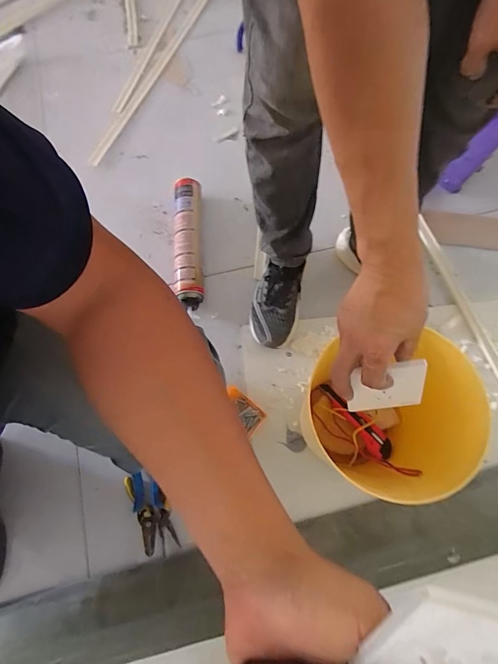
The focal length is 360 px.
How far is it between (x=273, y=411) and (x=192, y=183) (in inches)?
20.82

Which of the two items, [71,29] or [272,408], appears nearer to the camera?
[272,408]

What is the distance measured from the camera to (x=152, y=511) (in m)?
0.640

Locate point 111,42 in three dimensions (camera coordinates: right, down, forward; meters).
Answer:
(-0.375, -0.790, 0.991)

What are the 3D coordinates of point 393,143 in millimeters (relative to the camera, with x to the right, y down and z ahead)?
(99, -129, 249)

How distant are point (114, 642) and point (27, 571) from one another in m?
0.224

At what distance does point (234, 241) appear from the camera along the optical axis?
0.842 meters

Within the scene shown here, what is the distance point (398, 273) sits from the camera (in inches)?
12.46

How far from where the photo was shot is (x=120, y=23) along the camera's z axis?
996mm

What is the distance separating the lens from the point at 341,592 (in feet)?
0.680

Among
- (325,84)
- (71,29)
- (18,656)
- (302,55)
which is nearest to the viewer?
(325,84)

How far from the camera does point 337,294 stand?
2.732 ft

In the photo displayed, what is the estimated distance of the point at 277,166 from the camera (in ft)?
1.695

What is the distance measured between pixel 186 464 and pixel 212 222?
704 millimetres

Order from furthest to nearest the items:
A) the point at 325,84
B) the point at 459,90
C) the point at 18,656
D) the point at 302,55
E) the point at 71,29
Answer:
the point at 71,29, the point at 18,656, the point at 459,90, the point at 302,55, the point at 325,84

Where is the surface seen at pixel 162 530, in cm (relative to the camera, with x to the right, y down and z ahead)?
(-15.4, 35.1, 64.1)

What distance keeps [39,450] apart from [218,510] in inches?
23.25

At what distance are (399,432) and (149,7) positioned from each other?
139.6 cm

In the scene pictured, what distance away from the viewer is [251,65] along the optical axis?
0.400m

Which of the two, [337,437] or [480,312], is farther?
[480,312]

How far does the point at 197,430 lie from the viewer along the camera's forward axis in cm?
25.8

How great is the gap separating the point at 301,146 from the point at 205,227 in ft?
1.360

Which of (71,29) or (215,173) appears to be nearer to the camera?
(215,173)
